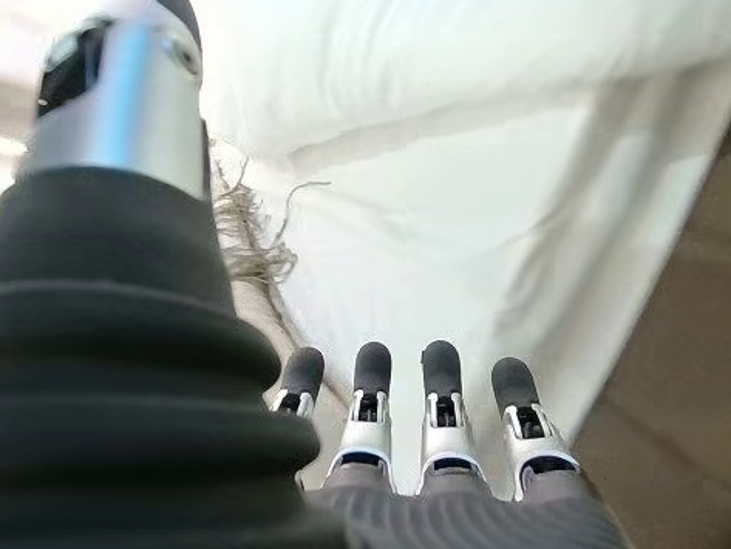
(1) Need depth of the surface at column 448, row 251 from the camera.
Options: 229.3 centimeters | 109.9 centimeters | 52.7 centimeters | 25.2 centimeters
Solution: 52.7 centimeters
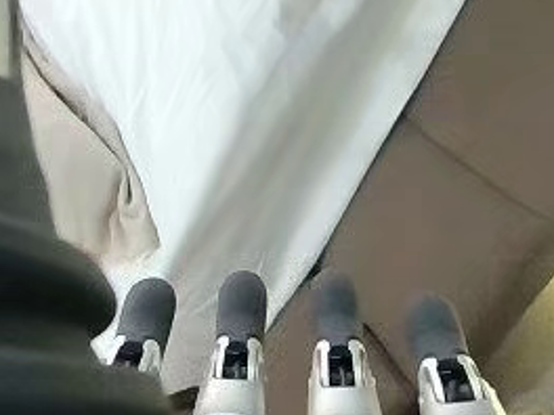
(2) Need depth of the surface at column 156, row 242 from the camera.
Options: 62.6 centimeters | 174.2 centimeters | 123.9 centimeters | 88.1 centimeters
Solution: 62.6 centimeters
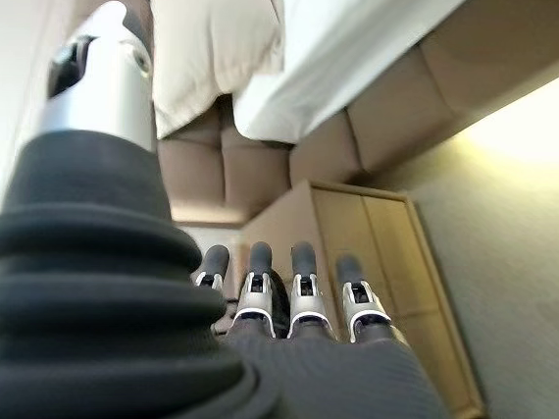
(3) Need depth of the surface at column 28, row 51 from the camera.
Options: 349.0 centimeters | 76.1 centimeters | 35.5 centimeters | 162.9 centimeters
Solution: 76.1 centimeters
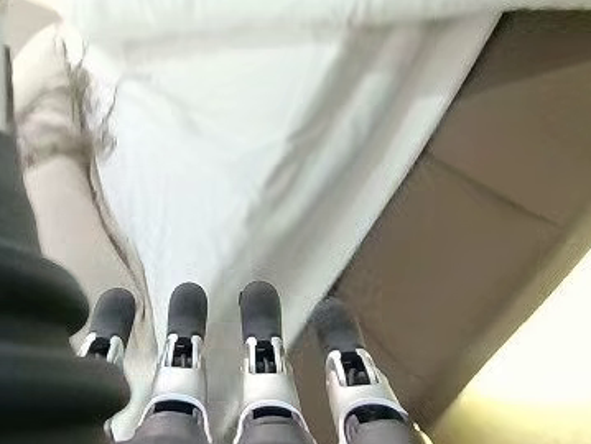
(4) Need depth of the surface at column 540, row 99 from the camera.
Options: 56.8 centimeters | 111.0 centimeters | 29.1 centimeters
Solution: 56.8 centimeters
